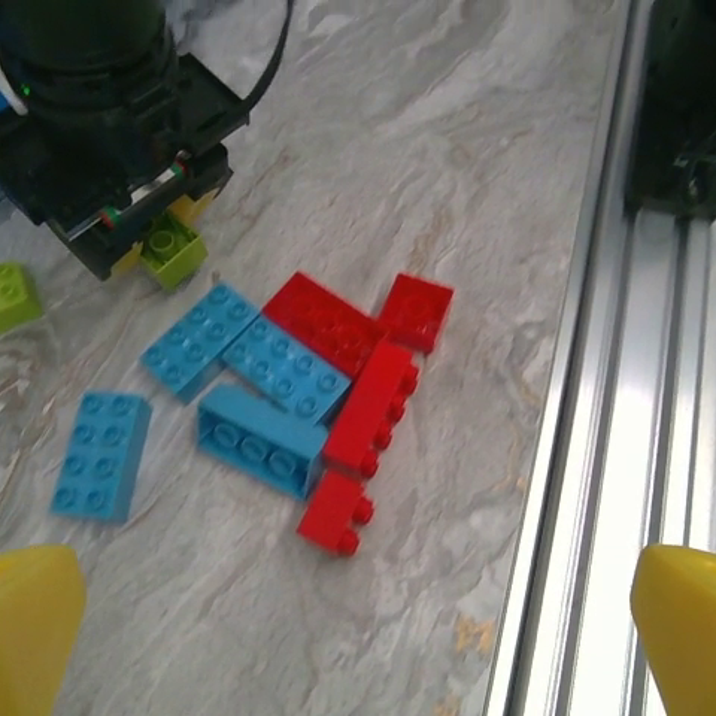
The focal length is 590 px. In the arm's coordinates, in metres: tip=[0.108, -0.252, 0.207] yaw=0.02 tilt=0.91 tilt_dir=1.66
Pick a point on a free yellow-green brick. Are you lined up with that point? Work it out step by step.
Free yellow-green brick: pixel (3, 294)
Where the gripper would land, going straight down: (393, 625)
Gap right in the image ≈ -0.216 m
Gap up in the image ≈ 0.169 m
Image right, in the arm's axes = (cos(yaw), sin(yaw)) = (cos(0.02), sin(0.02)) = (1.000, 0.020)
Image up, in the arm's axes = (-sin(yaw), cos(yaw)) = (-0.020, 1.000)
Move = gap right × image right + gap up × image up = -0.216 × (1.000, 0.020) + 0.169 × (-0.020, 1.000) = (-0.219, 0.165) m
Target = tip + move = (0.108, -0.252) + (-0.219, 0.165) = (-0.111, -0.087) m
Distance to move = √((-0.219)² + 0.165²) = 0.274 m
Lined up (within 0.02 m)? 0.274 ≥ 0.02, so no
